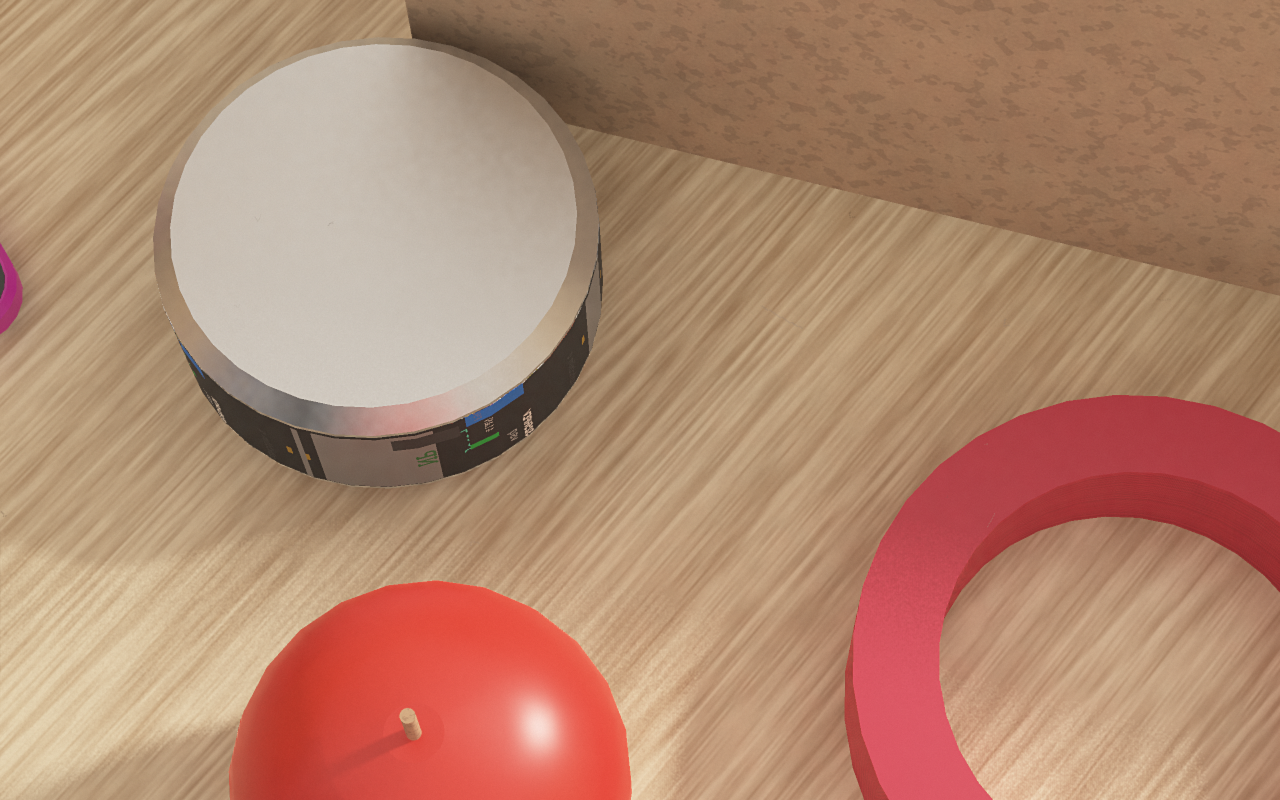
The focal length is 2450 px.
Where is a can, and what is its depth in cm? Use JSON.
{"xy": [382, 261], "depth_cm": 46.1}
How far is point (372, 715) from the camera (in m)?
0.397
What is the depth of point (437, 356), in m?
0.453
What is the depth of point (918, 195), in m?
0.498
